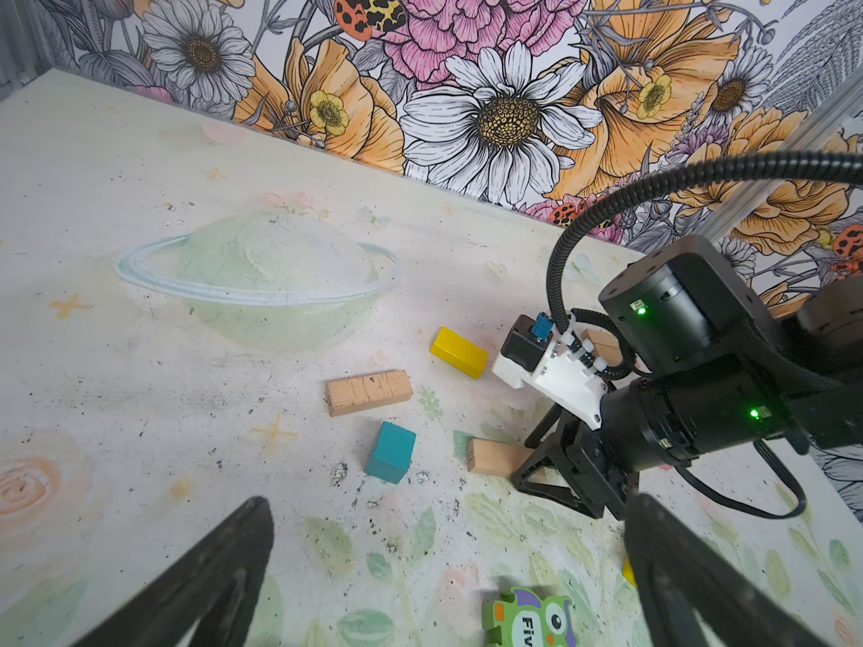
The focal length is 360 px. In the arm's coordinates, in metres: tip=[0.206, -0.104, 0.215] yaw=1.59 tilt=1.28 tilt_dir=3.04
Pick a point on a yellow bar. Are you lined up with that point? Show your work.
Yellow bar: at (458, 351)
Going straight down, the gripper lands at: (320, 630)
Offset right in the image ≈ 0.091 m
Offset up in the image ≈ 0.225 m
Image right, in the arm's axes = (cos(yaw), sin(yaw)) = (cos(1.59), sin(1.59)) = (-0.019, 1.000)
Image up, in the arm's axes = (-sin(yaw), cos(yaw)) = (-1.000, -0.019)
Move = offset right · image right + offset up · image up = 0.091 · (-0.019, 1.000) + 0.225 · (-1.000, -0.019) = (-0.227, 0.087) m
New position = tip + move = (0.206, -0.104) + (-0.227, 0.087) = (-0.021, -0.017) m
Distance to move = √((-0.227)² + 0.087²) = 0.243 m
Lined up (within 0.02 m)? 0.243 ≥ 0.02, so no
